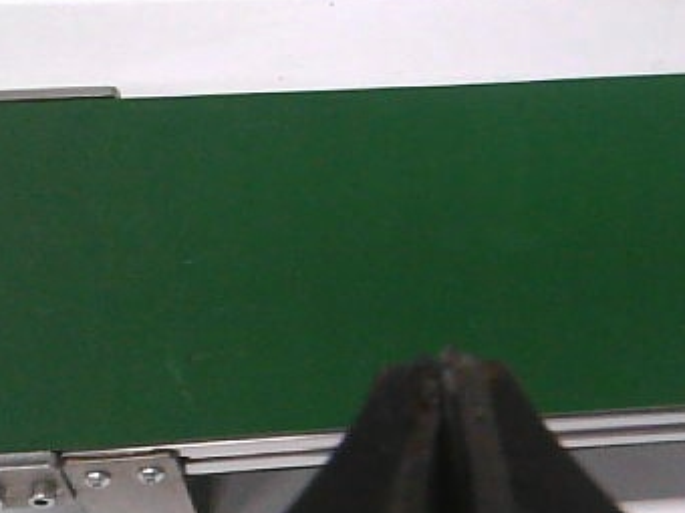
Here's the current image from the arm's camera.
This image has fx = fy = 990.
closer one (the spot at pixel (367, 439), the spot at pixel (613, 361)) - The spot at pixel (367, 439)
true distance the spot at pixel (367, 439) to the spot at pixel (508, 161) - 283mm
the spot at pixel (508, 161) z distance from camera - 365mm
the spot at pixel (345, 427) depth value - 300mm
the spot at pixel (581, 174) distance from viewpoint - 359mm
the spot at pixel (279, 300) observed depth - 332mm
depth to the spot at pixel (603, 232) - 342mm
measured distance the spot at pixel (279, 300) to the spot at pixel (603, 232) - 116mm
